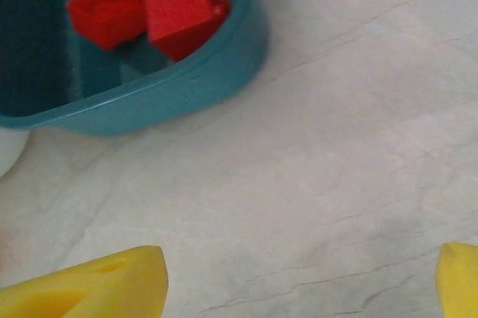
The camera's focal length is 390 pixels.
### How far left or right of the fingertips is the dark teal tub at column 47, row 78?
Left 0.16 metres

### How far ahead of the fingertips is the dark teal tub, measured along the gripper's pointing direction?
About 0.16 metres

